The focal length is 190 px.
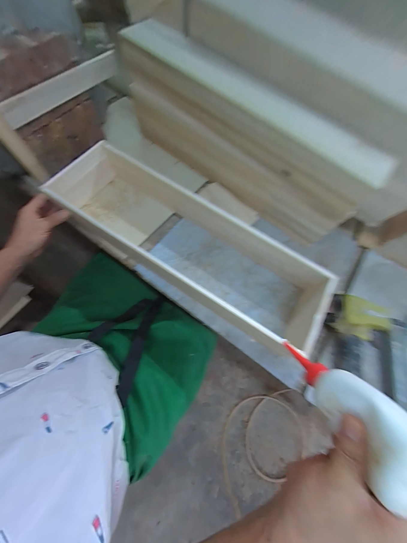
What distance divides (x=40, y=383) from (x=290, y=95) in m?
0.834

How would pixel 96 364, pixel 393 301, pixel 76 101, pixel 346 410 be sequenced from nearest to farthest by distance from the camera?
pixel 346 410 < pixel 96 364 < pixel 76 101 < pixel 393 301

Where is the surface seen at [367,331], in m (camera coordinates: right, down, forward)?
(0.311, 0.114, 0.361)

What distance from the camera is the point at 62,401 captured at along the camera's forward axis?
0.190 m

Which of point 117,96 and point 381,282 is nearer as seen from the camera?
point 381,282

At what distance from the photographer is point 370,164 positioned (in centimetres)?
30.7

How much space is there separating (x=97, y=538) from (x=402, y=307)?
0.650 meters

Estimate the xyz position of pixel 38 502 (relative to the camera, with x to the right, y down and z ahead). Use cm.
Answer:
(-11.6, 16.3, 13.4)

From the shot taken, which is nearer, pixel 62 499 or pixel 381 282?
pixel 62 499

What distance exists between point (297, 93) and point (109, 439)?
0.863 metres

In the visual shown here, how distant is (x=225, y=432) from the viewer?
2.850 ft

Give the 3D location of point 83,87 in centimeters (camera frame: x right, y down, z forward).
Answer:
(-25.9, -39.6, 40.9)

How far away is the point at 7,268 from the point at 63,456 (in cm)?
36.4

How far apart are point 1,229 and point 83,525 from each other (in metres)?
1.734

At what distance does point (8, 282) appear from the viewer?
373 millimetres

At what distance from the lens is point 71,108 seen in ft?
1.360

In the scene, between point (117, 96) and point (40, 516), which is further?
point (117, 96)

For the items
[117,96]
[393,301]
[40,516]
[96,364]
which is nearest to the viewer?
[40,516]

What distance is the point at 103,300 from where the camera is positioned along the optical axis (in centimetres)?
44.7

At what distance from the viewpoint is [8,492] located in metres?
0.128

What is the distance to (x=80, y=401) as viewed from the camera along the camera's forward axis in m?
0.203

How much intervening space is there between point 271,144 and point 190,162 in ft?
0.807

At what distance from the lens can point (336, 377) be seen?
20.2 cm
